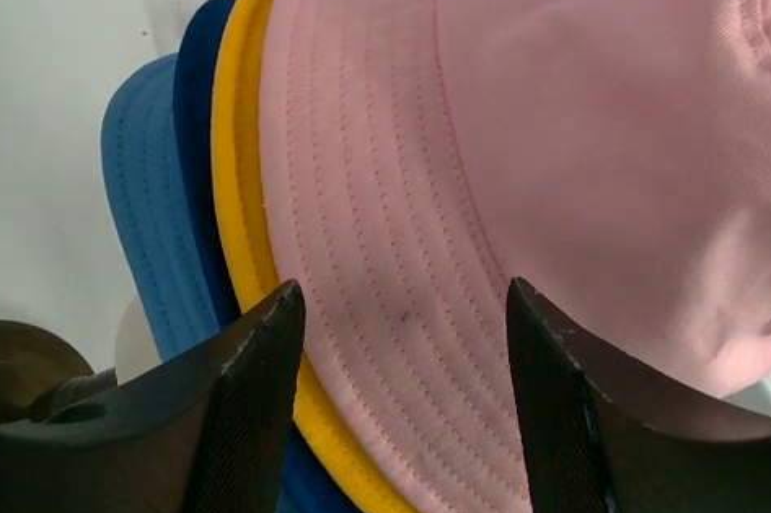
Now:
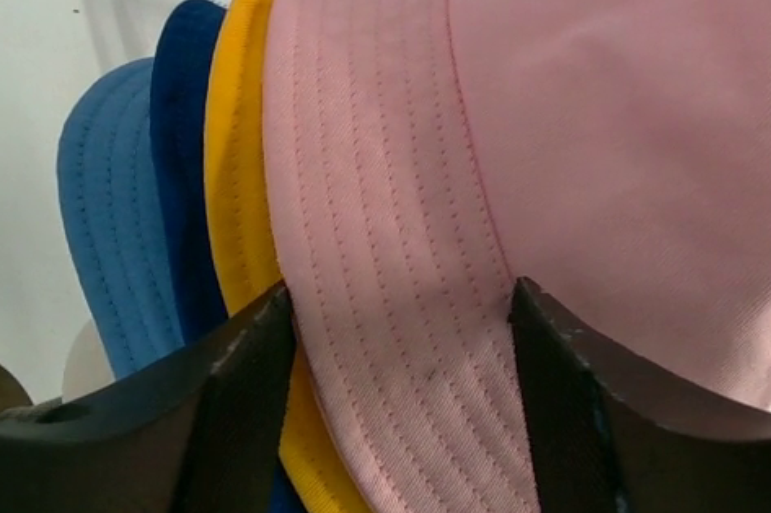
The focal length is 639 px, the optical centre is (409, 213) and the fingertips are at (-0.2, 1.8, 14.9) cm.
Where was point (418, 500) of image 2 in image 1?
[393, 426]
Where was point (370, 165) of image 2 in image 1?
[354, 126]
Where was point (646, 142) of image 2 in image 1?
[602, 103]
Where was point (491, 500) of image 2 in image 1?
[462, 431]
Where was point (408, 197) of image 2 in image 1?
[388, 155]
